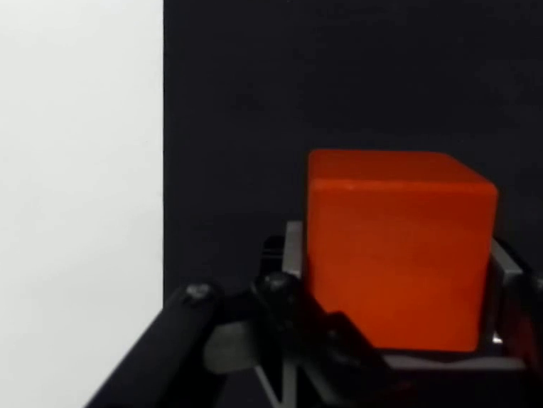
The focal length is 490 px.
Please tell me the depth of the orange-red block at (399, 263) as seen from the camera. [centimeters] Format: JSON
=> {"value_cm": 14.2}
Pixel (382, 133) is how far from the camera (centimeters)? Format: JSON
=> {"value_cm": 22.7}
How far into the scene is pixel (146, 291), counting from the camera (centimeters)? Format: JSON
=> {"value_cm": 25.1}
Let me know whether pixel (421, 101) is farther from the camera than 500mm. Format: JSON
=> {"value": false}
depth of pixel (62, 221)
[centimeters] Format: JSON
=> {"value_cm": 24.6}
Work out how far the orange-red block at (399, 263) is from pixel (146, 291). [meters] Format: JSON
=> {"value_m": 0.151}
